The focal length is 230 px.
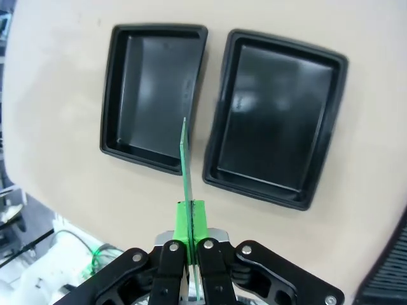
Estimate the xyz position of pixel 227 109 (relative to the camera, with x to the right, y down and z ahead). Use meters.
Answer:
(0.027, -0.059, 0.273)

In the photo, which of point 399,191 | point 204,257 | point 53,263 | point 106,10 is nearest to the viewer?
point 204,257

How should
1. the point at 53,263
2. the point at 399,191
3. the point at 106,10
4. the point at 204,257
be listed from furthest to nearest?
1. the point at 53,263
2. the point at 106,10
3. the point at 399,191
4. the point at 204,257

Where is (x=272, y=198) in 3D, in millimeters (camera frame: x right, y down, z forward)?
(83, 49, 268)

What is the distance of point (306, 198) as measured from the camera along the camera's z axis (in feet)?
0.839

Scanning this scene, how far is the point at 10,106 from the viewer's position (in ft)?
1.397

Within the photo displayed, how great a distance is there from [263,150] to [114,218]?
0.285 m

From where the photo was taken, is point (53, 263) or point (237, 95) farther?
point (53, 263)

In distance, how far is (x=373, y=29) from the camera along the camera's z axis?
0.660 ft

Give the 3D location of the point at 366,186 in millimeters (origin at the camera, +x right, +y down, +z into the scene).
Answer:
(217, 38, 253)

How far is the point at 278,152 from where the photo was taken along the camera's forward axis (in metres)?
0.276

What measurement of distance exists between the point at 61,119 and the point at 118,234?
24.5 centimetres

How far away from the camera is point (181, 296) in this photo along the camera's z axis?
76mm

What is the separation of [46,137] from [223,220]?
38.3 cm

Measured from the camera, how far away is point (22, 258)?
2.351m

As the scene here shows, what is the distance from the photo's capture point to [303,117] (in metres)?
0.257

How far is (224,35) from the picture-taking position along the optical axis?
0.261 metres

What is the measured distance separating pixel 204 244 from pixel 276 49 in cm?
23.2

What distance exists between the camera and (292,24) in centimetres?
23.4

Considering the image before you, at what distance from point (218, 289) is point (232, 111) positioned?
0.233m

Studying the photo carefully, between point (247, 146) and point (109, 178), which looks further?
point (109, 178)

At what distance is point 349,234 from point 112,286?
0.320m

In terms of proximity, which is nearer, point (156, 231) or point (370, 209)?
point (370, 209)
